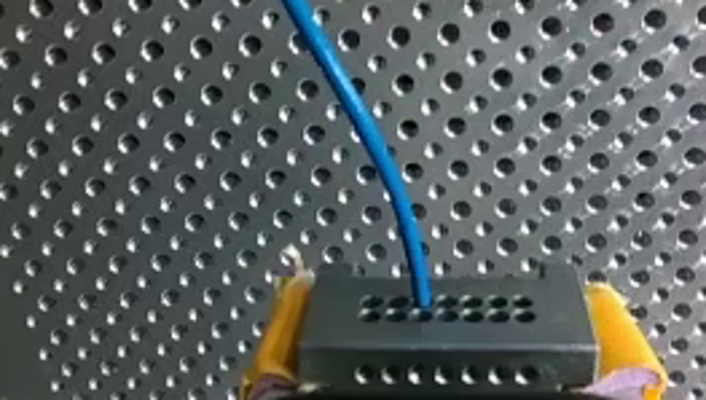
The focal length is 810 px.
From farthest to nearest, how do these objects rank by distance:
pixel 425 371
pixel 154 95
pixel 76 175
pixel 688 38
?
pixel 76 175 → pixel 154 95 → pixel 688 38 → pixel 425 371

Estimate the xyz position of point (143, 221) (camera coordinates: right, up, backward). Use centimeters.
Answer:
(-9.4, -1.0, -37.8)

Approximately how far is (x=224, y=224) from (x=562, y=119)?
0.518 ft

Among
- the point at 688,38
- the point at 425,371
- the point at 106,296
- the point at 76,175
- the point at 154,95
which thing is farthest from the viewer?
the point at 106,296

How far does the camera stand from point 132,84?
13.62 inches

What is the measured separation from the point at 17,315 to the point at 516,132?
0.843 feet

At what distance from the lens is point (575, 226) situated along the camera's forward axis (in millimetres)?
356

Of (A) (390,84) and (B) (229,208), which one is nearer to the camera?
(A) (390,84)

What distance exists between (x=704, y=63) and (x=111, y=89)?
0.800 ft

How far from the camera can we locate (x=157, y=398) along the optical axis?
0.432 metres

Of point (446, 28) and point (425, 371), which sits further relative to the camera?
point (446, 28)

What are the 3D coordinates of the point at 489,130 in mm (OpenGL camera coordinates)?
(58, 29, -336)

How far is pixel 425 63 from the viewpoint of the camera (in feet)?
1.079

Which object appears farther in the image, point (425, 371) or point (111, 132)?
point (111, 132)

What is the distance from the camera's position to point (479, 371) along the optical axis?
107 millimetres

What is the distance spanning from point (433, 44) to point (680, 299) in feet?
0.551

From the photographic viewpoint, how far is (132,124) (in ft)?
1.165

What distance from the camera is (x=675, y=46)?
1.024ft

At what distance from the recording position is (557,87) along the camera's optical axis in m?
0.323

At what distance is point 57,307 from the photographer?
0.407 meters

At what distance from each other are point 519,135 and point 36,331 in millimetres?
255

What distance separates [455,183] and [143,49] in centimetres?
14.0

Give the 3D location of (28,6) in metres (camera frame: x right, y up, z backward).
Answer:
(-0.128, 0.077, -0.335)
